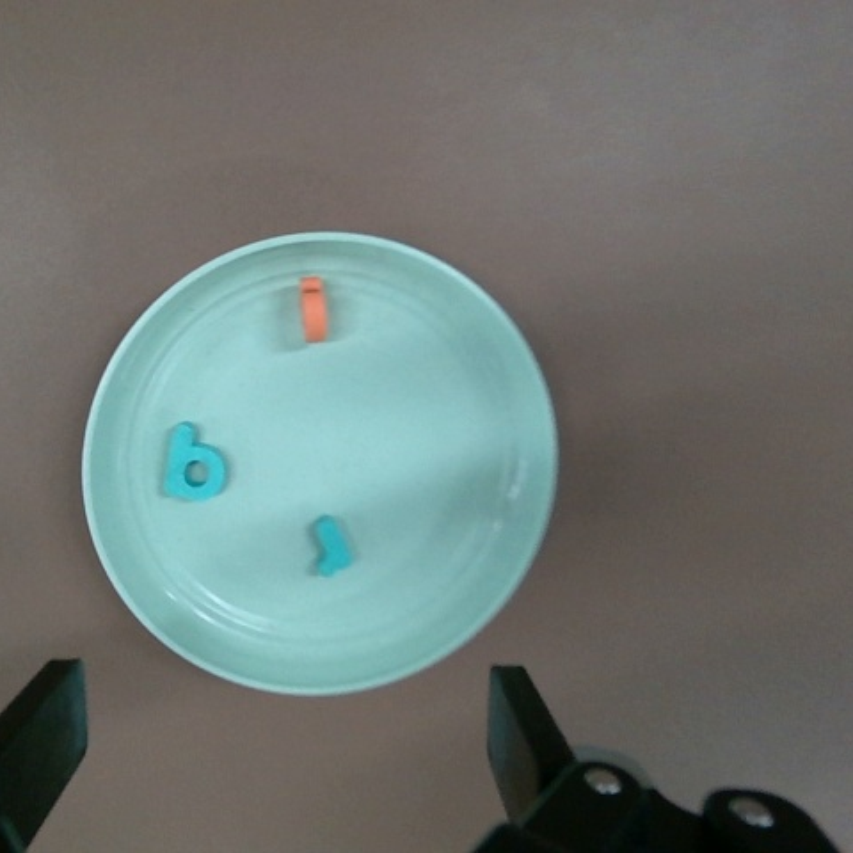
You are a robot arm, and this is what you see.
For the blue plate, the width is 198 mm.
